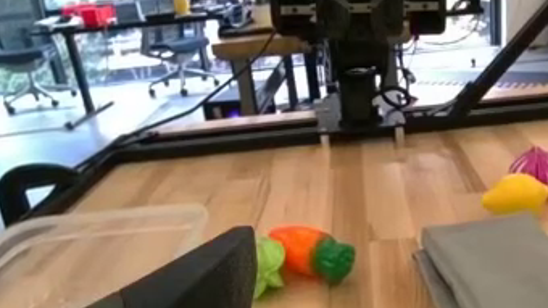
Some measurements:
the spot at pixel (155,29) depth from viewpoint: 4.59 metres
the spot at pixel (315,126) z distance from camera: 0.80 metres
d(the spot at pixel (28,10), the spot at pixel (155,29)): 1.10 metres
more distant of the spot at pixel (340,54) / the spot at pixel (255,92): the spot at pixel (255,92)
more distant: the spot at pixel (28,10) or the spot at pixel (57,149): the spot at pixel (28,10)
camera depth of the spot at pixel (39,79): 4.97 metres
